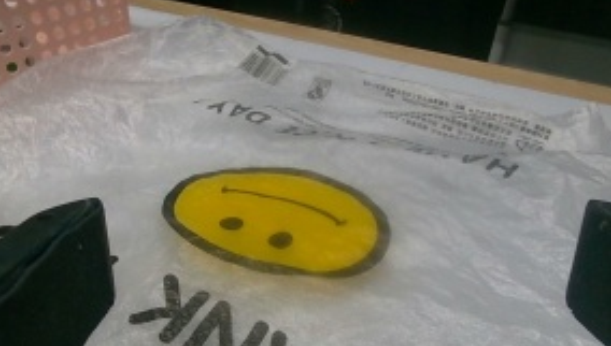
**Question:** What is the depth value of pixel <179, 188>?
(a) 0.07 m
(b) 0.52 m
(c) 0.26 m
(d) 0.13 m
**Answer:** c

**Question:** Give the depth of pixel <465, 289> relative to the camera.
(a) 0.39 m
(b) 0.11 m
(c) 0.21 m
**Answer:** c

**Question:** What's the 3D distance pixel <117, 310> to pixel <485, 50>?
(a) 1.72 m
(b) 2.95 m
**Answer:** a

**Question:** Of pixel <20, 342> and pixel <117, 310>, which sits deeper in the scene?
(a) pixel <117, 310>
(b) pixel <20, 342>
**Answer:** a

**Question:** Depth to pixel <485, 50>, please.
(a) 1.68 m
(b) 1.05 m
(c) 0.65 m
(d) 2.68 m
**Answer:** a

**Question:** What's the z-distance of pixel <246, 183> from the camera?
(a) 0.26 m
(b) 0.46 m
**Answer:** a

